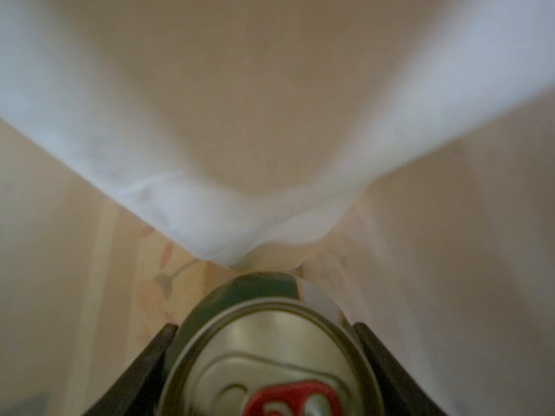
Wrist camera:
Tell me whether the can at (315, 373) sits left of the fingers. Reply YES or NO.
NO
